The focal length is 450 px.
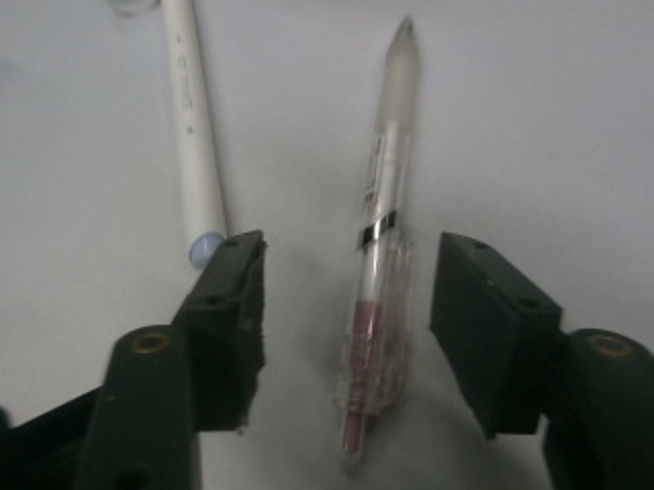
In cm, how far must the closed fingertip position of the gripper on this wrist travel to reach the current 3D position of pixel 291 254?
2.8

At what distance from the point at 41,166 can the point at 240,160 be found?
79 mm

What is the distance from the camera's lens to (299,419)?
0.116 m

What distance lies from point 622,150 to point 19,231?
0.201m

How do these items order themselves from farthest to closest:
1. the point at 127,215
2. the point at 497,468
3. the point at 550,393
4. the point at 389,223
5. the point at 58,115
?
the point at 58,115
the point at 127,215
the point at 389,223
the point at 497,468
the point at 550,393

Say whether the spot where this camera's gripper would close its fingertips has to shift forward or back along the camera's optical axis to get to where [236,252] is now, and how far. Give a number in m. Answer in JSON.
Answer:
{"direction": "back", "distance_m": 0.023}

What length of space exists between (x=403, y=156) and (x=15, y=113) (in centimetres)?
16.1

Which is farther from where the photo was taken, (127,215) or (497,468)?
(127,215)

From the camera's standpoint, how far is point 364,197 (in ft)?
0.457

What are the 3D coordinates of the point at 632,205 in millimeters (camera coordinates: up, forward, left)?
(11, 131, -87)

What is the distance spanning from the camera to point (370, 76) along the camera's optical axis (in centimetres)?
16.4

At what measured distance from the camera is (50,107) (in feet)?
0.583

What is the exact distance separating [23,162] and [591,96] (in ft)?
0.675

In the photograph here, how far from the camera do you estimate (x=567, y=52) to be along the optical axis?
15.8cm

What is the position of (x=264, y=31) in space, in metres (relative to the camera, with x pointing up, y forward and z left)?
(0.088, 0.181, 0.026)

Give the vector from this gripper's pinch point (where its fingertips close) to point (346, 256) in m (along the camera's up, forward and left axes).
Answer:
(0.003, 0.021, -0.002)

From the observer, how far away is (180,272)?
0.138 m

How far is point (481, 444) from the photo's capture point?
10.9cm

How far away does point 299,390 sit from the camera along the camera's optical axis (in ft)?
0.389

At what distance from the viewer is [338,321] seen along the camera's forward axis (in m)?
0.126

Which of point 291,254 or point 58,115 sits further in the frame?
point 58,115

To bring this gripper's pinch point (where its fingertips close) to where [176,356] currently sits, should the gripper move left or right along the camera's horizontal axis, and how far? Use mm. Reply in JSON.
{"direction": "left", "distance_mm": 25}

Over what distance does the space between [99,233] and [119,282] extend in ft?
0.070

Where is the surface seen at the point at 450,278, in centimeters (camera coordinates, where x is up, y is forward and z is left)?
(-0.7, 9.2, -2.5)

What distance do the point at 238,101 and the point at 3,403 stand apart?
12.5 centimetres

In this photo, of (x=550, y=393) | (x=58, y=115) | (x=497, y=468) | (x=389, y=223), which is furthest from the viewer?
(x=58, y=115)

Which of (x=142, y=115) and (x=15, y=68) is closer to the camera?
(x=142, y=115)
